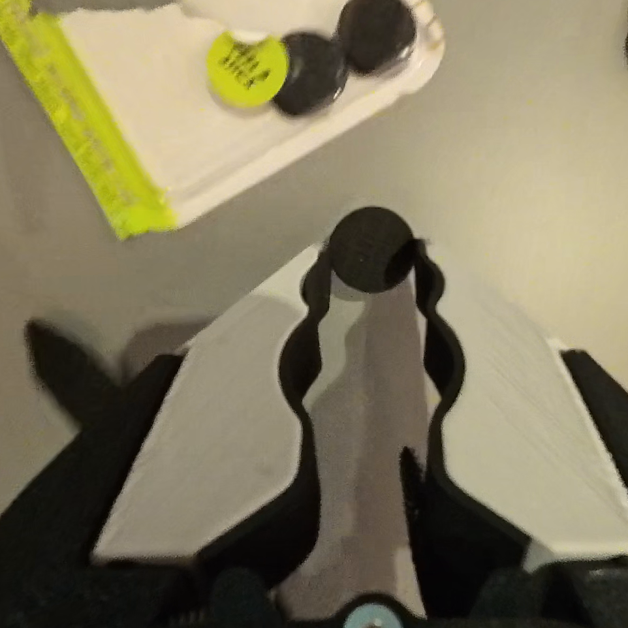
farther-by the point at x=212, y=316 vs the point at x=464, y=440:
10.8cm
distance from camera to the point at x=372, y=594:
17.3cm
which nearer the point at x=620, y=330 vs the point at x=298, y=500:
the point at x=298, y=500
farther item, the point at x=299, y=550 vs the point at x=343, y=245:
the point at x=343, y=245
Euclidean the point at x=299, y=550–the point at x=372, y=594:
11.4cm
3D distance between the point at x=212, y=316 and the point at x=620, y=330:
13.6cm
